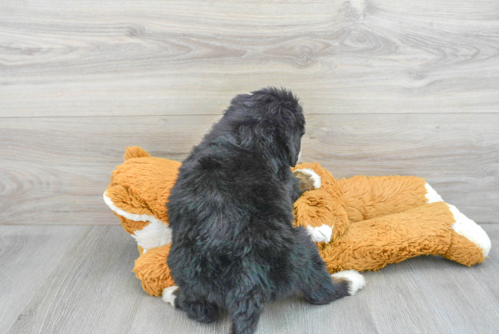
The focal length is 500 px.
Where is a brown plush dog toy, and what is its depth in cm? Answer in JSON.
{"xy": [321, 210], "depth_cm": 73.7}
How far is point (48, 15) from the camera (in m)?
0.839
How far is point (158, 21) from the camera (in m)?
0.832
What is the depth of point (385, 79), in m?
0.850
